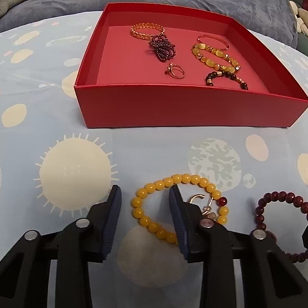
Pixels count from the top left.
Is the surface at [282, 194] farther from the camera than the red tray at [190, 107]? No.
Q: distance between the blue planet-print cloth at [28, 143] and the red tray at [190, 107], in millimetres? 147 millimetres.
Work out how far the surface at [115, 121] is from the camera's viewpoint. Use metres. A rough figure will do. 0.14 metres.
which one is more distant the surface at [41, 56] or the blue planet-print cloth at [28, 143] The surface at [41, 56].
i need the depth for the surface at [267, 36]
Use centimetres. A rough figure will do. 70 centimetres.
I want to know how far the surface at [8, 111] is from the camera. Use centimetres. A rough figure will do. 15 centimetres.
